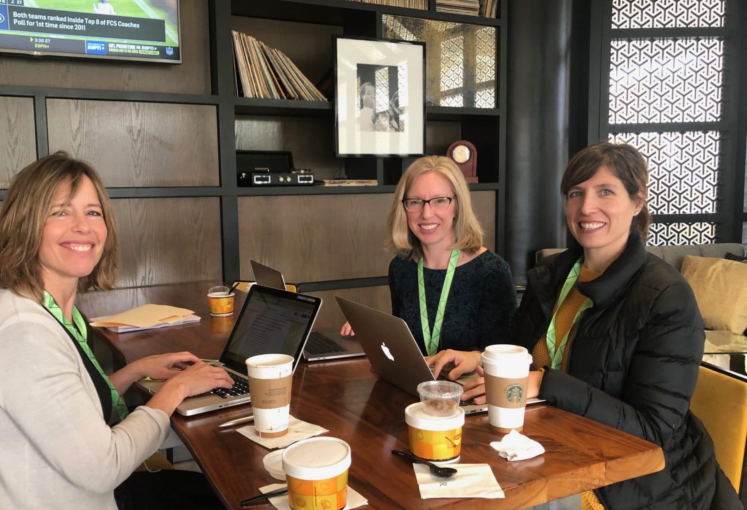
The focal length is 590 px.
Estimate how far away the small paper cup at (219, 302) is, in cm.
221.7
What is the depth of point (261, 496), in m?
0.875
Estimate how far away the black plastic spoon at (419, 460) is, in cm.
92.9
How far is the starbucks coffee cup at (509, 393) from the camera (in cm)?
110.4
